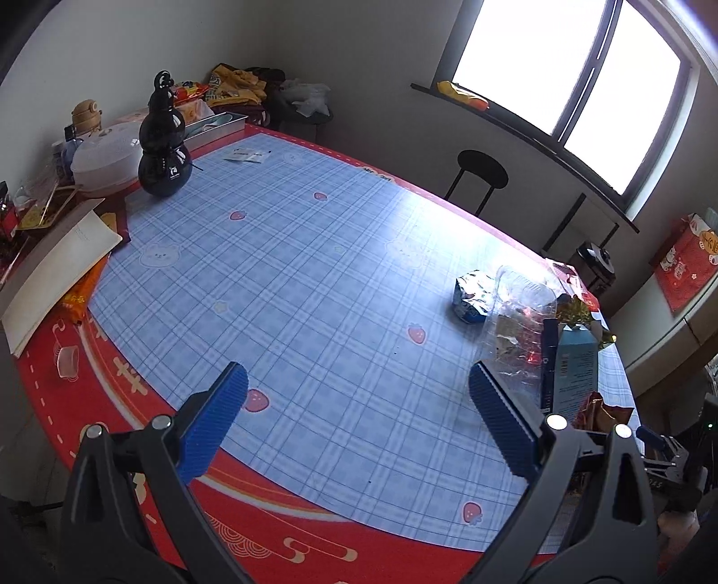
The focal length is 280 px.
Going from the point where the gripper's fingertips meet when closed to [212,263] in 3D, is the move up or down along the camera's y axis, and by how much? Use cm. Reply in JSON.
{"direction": "up", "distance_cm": 6.7}

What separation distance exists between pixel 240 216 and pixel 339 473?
38.5 cm

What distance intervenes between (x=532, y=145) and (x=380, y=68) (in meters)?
0.82

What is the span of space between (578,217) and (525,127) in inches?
22.87

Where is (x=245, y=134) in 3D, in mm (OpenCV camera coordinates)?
(-314, -422, 629)

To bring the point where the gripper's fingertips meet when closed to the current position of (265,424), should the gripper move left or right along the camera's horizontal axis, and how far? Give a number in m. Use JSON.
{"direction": "left", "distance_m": 0.088}

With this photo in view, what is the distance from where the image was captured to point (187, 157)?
1.279 ft

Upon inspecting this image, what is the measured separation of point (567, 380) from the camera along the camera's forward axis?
28.1 centimetres

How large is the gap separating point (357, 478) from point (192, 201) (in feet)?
1.56

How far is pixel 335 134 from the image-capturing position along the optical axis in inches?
50.07

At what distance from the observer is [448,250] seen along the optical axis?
0.49 m

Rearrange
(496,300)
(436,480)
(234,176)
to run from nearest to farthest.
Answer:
1. (436,480)
2. (496,300)
3. (234,176)

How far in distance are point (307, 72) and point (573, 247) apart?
5.846 feet

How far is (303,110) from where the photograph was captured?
961mm

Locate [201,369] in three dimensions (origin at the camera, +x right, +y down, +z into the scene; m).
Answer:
(-0.162, 0.084, 0.242)

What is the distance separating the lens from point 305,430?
23.5cm

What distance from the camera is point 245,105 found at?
76.4 centimetres

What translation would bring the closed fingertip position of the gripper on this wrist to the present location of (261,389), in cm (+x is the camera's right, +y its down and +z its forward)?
(-9.7, 6.6, 11.9)

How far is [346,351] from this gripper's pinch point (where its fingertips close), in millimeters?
178

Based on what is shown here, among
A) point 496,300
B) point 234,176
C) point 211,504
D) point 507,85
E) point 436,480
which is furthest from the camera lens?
point 507,85

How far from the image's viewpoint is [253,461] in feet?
0.66

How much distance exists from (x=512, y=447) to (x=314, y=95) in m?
1.27

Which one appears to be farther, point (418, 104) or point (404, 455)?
point (418, 104)

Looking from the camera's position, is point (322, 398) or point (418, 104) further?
point (418, 104)

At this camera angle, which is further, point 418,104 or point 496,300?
point 418,104

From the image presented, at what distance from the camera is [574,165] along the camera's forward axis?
1.09 m

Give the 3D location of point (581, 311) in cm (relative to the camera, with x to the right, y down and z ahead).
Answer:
(35.2, 3.8, 33.2)
